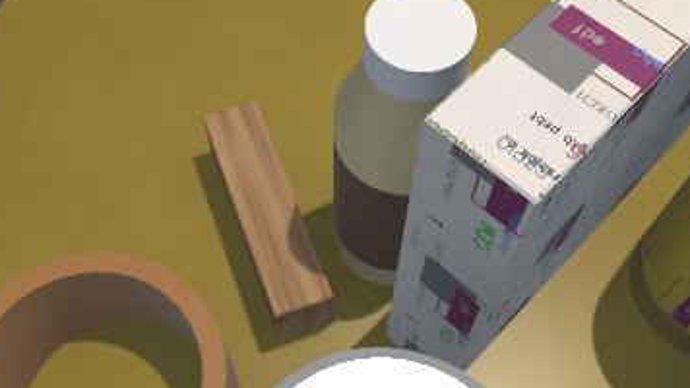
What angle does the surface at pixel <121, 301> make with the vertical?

0°

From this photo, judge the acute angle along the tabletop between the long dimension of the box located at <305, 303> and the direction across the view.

69°

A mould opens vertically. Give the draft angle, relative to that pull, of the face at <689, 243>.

0°

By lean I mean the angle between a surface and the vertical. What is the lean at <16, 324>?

0°

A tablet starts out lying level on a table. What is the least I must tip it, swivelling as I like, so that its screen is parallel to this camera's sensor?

29°

